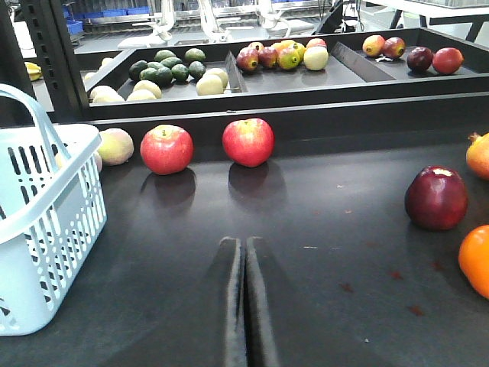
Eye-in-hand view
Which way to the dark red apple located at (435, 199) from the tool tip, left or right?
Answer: right
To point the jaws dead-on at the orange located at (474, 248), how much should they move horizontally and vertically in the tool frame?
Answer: 25.7 cm to the right, 15.7 cm down
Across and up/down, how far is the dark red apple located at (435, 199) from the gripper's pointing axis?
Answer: 25.4 cm to the right, 13.9 cm down
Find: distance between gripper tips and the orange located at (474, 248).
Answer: about 39.5 cm
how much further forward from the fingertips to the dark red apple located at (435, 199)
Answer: about 34.3 cm
